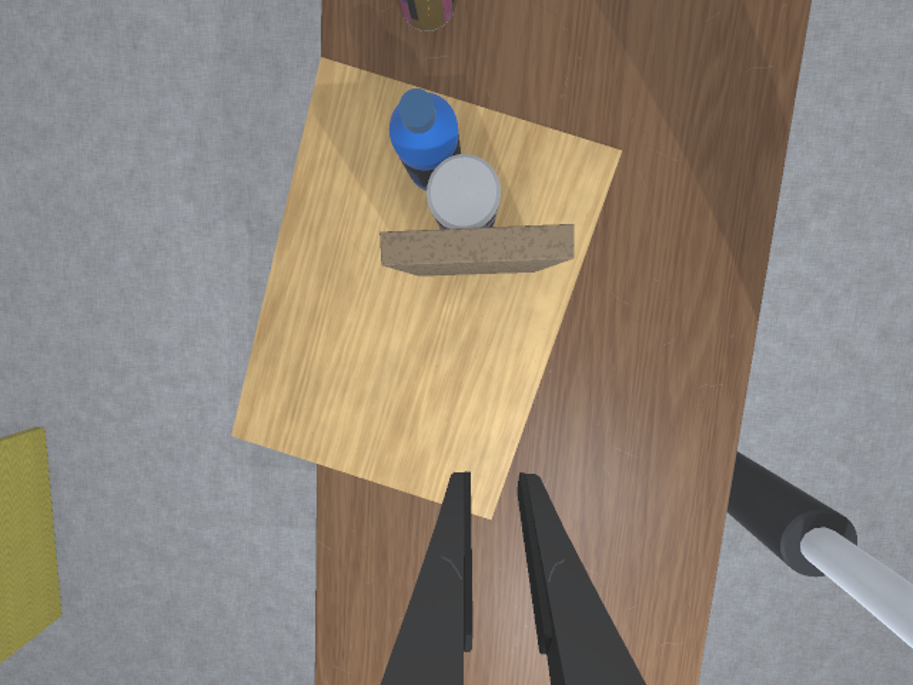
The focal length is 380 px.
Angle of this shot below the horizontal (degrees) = 82
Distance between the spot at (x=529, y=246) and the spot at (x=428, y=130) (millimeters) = 149
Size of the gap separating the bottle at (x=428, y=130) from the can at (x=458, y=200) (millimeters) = 9
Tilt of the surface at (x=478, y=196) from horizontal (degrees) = 0
